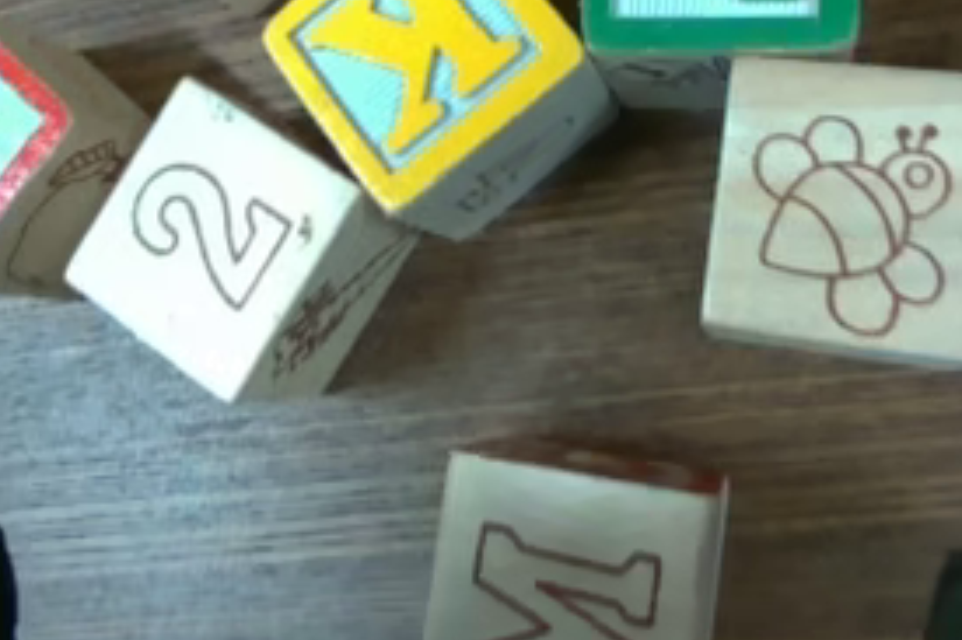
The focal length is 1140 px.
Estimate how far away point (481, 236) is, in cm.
16.2
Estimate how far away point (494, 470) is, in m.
0.126
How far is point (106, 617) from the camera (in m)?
0.168
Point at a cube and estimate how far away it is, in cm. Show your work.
Pixel: (575, 557)
Opposite edges: (430, 591), (710, 631)
Size in pixels = √((710 − 430)² + (631 − 591)²) = 283 px
True size ≈ 3.0 cm
Depth = focal length × true size ÷ size in pixels = 1140 × 3.0 ÷ 283 = 12.1 cm
